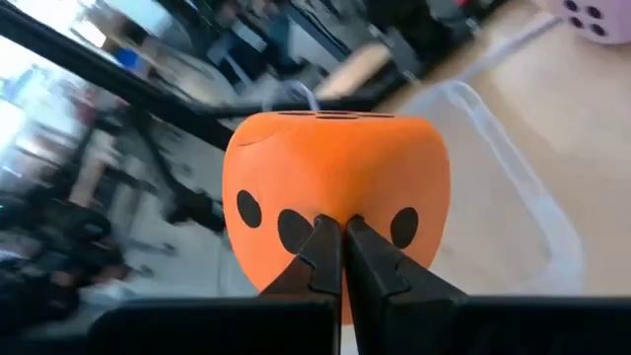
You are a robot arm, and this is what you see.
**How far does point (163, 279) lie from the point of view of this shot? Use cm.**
319.8 cm

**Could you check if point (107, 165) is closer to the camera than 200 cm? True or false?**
False

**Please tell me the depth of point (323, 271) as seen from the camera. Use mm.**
68 mm

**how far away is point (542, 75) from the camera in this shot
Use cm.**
36.5 cm

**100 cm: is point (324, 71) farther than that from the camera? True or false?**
True

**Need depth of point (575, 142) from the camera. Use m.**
0.313 m

